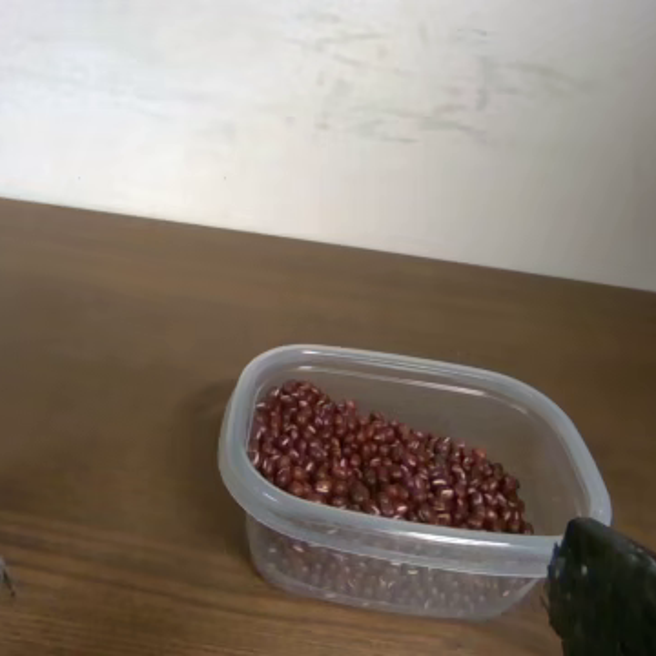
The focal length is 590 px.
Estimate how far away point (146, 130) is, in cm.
58.1
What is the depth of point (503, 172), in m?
0.56
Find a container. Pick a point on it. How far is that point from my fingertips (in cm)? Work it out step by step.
Where the fingertips would meet: at (276, 543), depth ≈ 9.5 cm
Container: at (345, 556), depth ≈ 23.2 cm
Forward = object depth - fingertip depth = 23.2 - 9.5 = 13.7 cm
Right of the fingertips ≈ 2.7 cm
Down from the fingertips ≈ 5.5 cm
Total distance = √(forward² + right² + down²) = √(13.7² + 2.7² + 5.5²) = 15.0 cm
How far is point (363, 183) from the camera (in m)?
0.58
